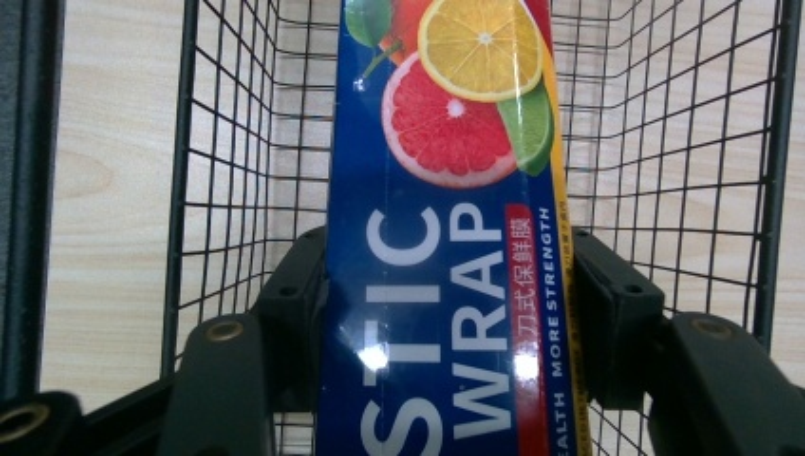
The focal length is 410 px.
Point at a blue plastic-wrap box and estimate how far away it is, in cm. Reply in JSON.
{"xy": [447, 236], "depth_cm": 6.8}
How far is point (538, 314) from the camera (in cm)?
6.5
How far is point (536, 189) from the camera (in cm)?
7.1
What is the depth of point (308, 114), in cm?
16.9
